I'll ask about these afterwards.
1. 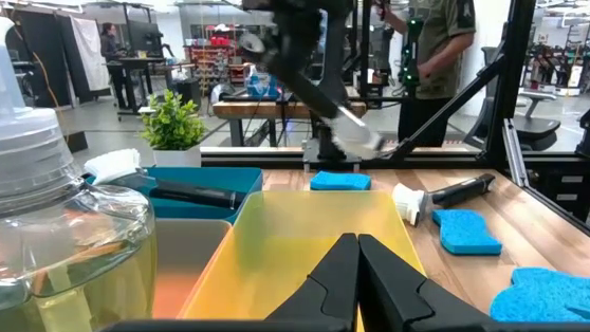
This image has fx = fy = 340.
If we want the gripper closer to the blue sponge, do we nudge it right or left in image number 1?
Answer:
right
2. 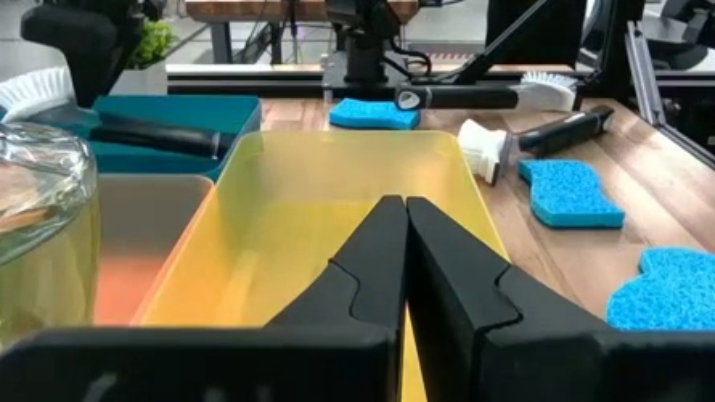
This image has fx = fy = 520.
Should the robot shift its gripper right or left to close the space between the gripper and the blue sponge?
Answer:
right
